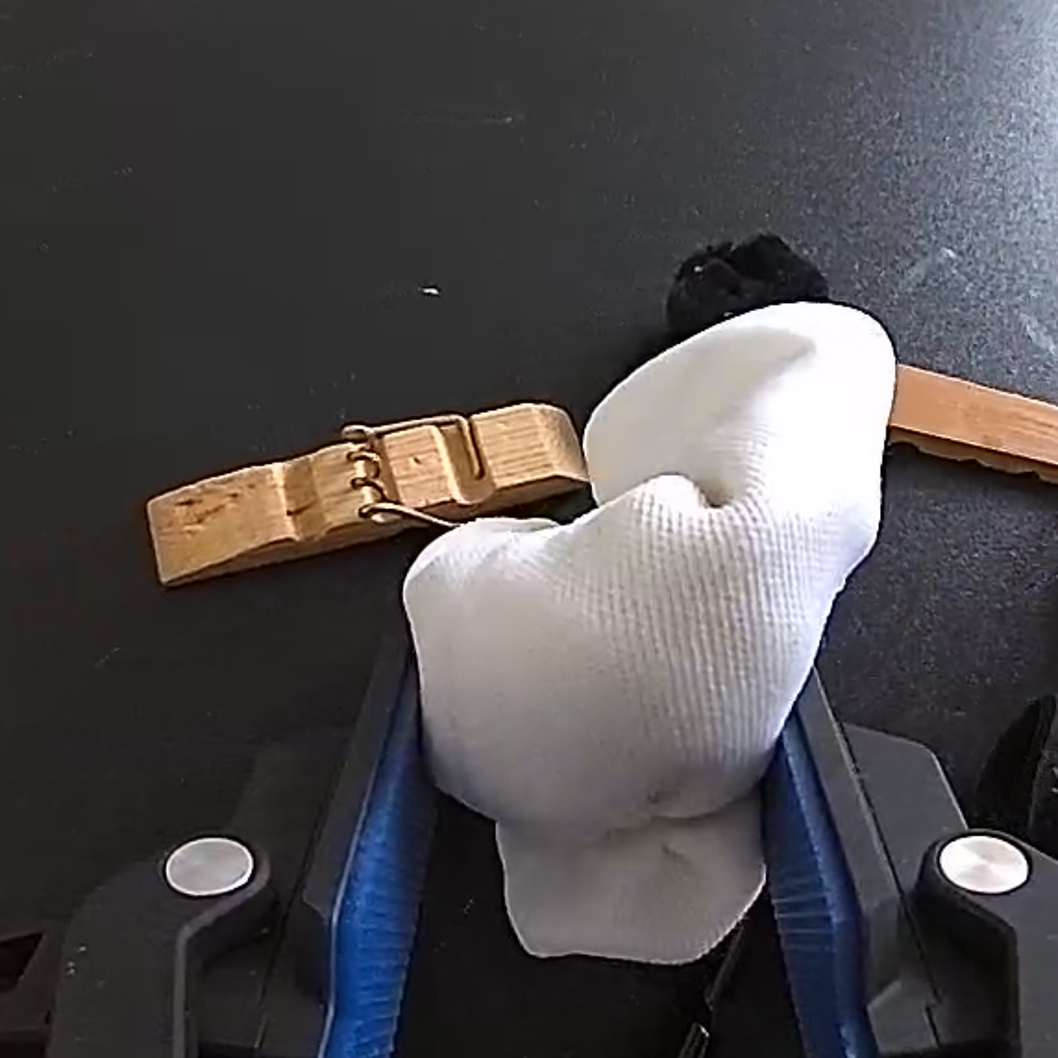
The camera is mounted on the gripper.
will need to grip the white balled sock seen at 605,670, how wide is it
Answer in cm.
About 3.5 cm, judging by the image.
